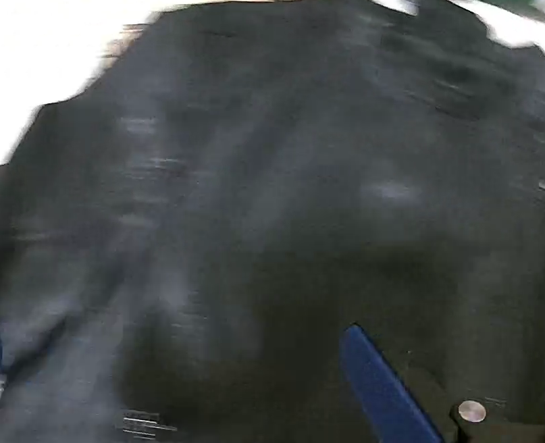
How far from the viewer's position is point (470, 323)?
0.761 feet

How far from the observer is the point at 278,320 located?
0.753 ft

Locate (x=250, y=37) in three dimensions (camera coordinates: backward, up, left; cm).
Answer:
(-29.3, 13.7, 1.2)

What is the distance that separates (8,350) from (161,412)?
0.326ft

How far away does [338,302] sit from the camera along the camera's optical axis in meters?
0.233

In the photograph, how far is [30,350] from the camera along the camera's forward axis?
20.8 cm

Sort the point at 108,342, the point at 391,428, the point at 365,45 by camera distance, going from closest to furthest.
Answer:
the point at 391,428, the point at 108,342, the point at 365,45

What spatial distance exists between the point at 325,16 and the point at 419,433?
1.004 feet

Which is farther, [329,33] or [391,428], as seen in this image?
[329,33]

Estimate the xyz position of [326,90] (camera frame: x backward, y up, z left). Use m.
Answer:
(-0.277, 0.089, -0.040)

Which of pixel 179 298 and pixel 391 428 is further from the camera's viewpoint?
pixel 179 298

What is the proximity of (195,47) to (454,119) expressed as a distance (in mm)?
196

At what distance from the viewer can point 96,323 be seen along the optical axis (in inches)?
8.71

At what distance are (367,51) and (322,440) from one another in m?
0.261

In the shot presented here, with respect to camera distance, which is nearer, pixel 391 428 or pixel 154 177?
pixel 391 428

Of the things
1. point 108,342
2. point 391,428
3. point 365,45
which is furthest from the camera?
point 365,45

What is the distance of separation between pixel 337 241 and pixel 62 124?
0.646 feet

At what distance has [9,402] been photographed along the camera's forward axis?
0.201 meters

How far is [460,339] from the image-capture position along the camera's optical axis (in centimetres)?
22.9

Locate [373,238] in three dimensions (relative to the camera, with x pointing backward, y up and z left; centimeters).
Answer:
(-24.6, -1.0, -6.1)

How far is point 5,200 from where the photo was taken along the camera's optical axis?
226 millimetres

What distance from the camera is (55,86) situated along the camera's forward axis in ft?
0.974

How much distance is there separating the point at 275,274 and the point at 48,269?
0.134 meters
